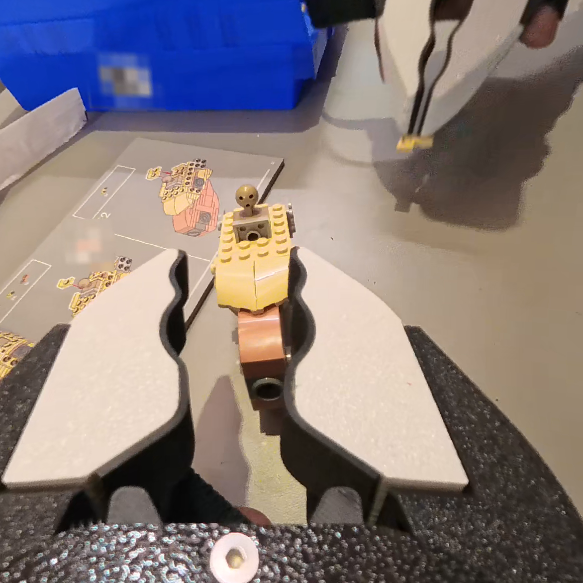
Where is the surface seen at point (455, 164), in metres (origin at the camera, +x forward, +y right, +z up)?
(0.258, 0.096, 0.078)

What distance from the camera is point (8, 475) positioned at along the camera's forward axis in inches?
2.24

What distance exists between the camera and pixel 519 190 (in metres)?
0.242

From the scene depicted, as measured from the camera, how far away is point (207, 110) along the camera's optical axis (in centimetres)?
31.9

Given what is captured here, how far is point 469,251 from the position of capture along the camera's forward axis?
220 mm

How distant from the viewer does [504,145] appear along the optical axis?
0.263 meters

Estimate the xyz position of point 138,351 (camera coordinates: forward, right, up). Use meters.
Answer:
(0.081, -0.033, -0.012)

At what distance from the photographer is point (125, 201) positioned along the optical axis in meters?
0.261

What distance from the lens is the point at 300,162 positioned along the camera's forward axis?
27.3 centimetres

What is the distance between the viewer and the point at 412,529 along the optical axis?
5.9cm

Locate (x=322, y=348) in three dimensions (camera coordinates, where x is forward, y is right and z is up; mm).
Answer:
(88, 6, -12)

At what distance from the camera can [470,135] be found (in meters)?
0.272

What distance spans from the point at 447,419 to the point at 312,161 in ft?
0.741

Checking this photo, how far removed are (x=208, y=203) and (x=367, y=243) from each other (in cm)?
10.3

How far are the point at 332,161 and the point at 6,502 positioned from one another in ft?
0.837
